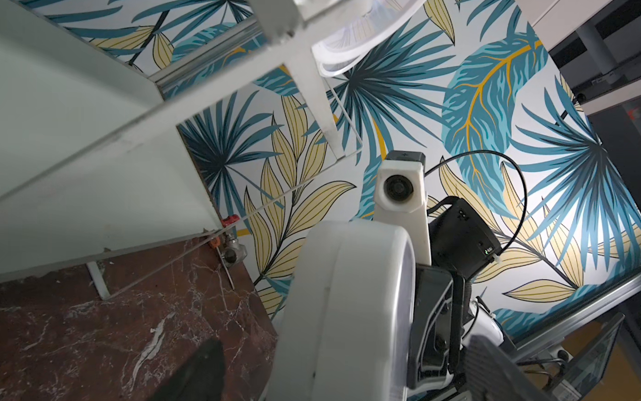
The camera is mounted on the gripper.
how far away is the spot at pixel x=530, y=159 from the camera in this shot 74.2 cm
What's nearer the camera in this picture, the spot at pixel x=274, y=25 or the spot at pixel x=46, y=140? the spot at pixel x=274, y=25
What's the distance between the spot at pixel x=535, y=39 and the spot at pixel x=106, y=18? 99.7 cm
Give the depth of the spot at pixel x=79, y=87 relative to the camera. 26.7 cm
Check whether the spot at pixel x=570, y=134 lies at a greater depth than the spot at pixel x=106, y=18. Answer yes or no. yes
